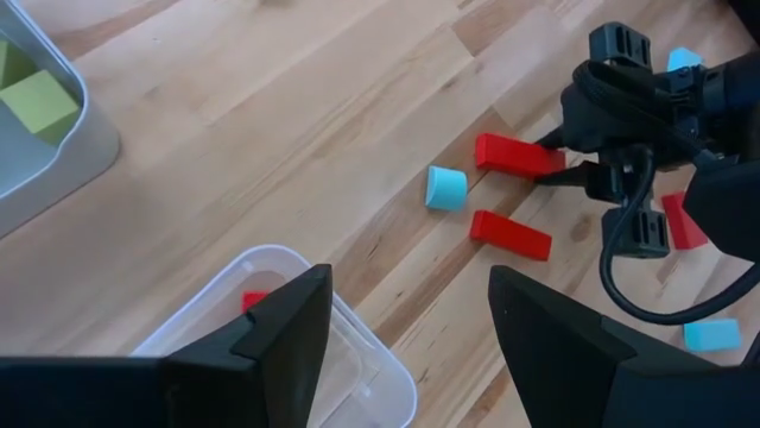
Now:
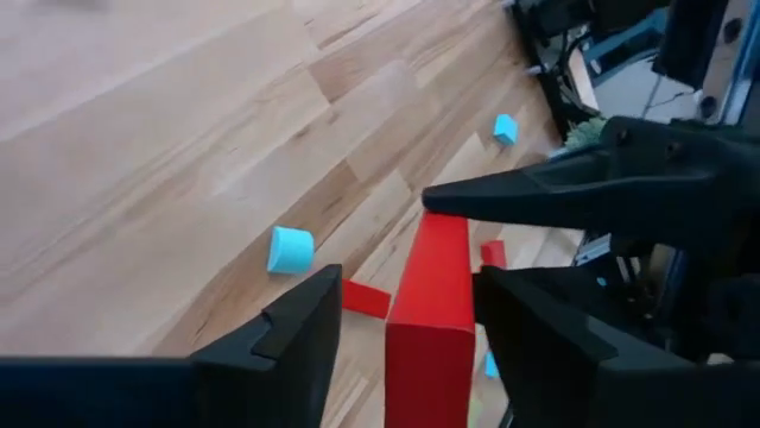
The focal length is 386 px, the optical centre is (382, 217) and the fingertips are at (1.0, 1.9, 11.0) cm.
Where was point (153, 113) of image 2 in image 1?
[330, 75]
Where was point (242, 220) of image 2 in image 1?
[402, 160]
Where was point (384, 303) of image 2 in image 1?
[545, 245]
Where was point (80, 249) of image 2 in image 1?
[286, 178]
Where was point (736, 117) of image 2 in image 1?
out of view
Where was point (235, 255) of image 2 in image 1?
[398, 190]
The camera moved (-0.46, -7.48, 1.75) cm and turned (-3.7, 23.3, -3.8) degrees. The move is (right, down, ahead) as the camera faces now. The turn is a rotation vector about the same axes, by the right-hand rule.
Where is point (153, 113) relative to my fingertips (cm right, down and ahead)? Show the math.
Same point in image 1: (330, 75)
Lens distortion: small
With the camera's turn undone = (330, 75) rotated by (3.7, -23.3, 3.8) degrees = (159, 12)
Disparity in y = 12 - 113 = -101 px
Pixels from centre = 12 - 217 = -205 px
Depth = (focal length * move down - pixels from centre * move ahead) / disparity = (386 * (-7.48) - (-205) * 1.75) / (-101) = (-2887.28 - (-358.75)) / (-101) = -2528.53 / (-101) = 25.0 cm
Right of the camera ~ -15.0 cm
Down from the camera ~ -6.8 cm
From the fingertips = (right, down, depth) - fingertips = (-15.0, -6.8, 25.0) - (1.0, 1.9, 11.0) = (-16.0, -8.7, 14.0) cm
Between the fingers? no
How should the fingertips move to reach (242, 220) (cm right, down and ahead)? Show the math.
Same point in image 1: (402, 160)
Lens distortion: small
With the camera's turn undone = (402, 160) rotated by (3.7, -23.3, 3.8) degrees = (243, 125)
Disparity in y = 125 - 220 = -95 px
Pixels from centre = 125 - 217 = -92 px
Depth = (focal length * move down - pixels from centre * move ahead) / disparity = (386 * (-7.48) - (-92) * 1.75) / (-95) = (-2887.28 - (-161)) / (-95) = -2726.28 / (-95) = 28.7 cm
Right of the camera = (x - centre x) * depth / focal length = (242 - 382) * 28.7 / 386 = -10.4 cm
Down from the camera = (y - centre y) * depth / focal length = (220 - 217) * 28.7 / 386 = 0.2 cm
From the fingertips = (right, down, depth) - fingertips = (-10.4, 0.2, 28.7) - (1.0, 1.9, 11.0) = (-11.4, -1.7, 17.7) cm
Between the fingers? no
